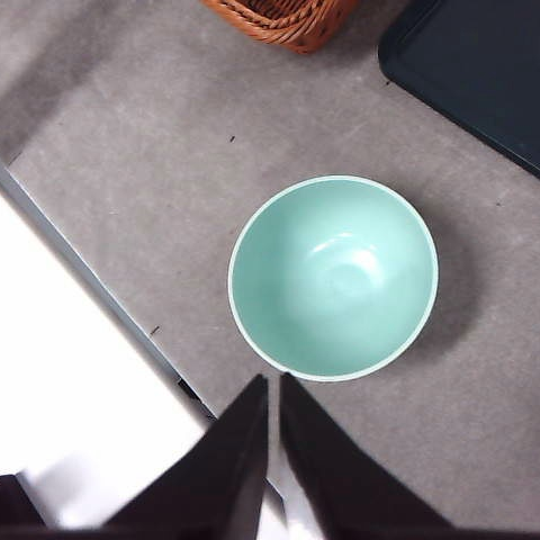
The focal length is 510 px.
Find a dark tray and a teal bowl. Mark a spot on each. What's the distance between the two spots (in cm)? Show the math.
Dark tray: pixel (532, 91), depth: about 32.9 cm
Teal bowl: pixel (333, 277), depth: about 33.9 cm
Offset in the image plane: about 17.5 cm
Depth offset = 33.9 - 32.9 = 1.0 cm
Total distance = sqrt(offset in the image plane^2 + depth offset^2) = sqrt(17.5^2 + 1.0^2) = 17.5 cm
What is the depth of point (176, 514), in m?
0.07
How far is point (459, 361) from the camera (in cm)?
30.6
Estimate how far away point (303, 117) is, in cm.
38.1
